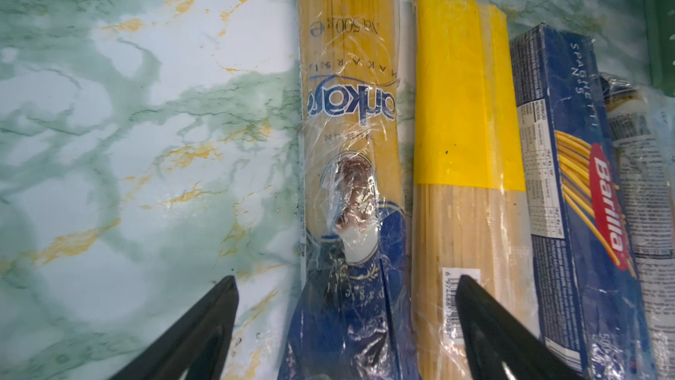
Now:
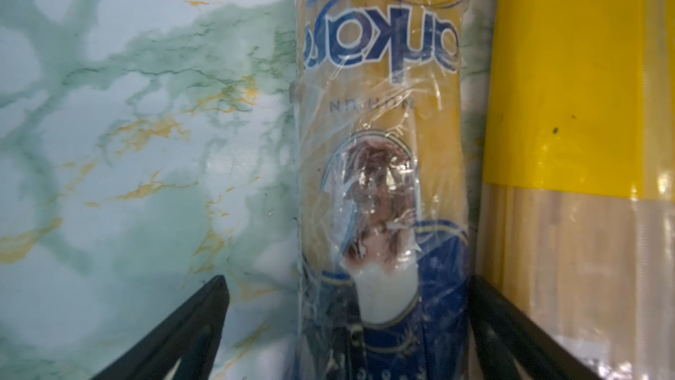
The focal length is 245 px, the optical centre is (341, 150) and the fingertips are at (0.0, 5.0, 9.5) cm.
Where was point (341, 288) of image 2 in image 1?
[334, 244]
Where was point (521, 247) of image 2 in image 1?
[434, 218]
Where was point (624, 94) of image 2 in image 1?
[478, 133]
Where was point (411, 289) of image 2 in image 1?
[374, 241]
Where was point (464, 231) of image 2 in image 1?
[402, 209]
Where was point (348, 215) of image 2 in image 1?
[337, 200]
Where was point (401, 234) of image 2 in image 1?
[367, 209]
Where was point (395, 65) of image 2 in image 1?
[362, 116]
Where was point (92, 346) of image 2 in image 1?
[139, 317]
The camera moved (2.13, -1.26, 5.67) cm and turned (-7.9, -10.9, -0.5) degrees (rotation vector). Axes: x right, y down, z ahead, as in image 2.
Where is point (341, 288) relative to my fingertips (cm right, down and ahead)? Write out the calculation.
Same point in image 1: (334, 244)
Lens distortion: small
Without the rotation = (334, 244) rotated by (7.9, 10.9, 0.5) degrees = (380, 208)
Disparity in y = 208 − 288 = -80 px
Pixels from centre = 208 − 150 = 58 px
Depth = (focal length × move down − pixels from centre × move ahead) / disparity = (245 × (-1.26) − 58 × 5.67) / (-80) = (-308.7 − 328.86) / (-80) = -637.56 / (-80) = 8.0 cm
Right of the camera ≈ 0.0 cm
Down from the camera ≈ 4.2 cm
Offset = (right, down, depth) − fingertips = (0.0, 4.2, 8.0) − (0.0, 5.0, 9.5) = (0.0, -0.8, -1.5) cm
Is that point where the fingertips would close? maybe
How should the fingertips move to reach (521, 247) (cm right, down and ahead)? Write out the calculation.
Same point in image 1: (434, 218)
Lens distortion: small
Without the rotation = (434, 218) rotated by (7.9, 10.9, 0.5) degrees = (488, 188)
Disparity in y = 188 − 247 = -59 px
Pixels from centre = 188 − 150 = 38 px
Depth = (focal length × move down − pixels from centre × move ahead) / disparity = (245 × (-1.26) − 38 × 5.67) / (-59) = (-308.7 − 215.46) / (-59) = -524.16 / (-59) = 8.9 cm
Right of the camera ≈ 6.5 cm
Down from the camera ≈ 3.3 cm
Offset = (right, down, depth) − fingertips = (6.5, 3.3, 8.9) − (0.0, 5.0, 9.5) = (6.5, -1.7, -0.6) cm
Is that point where the fingertips would close? no
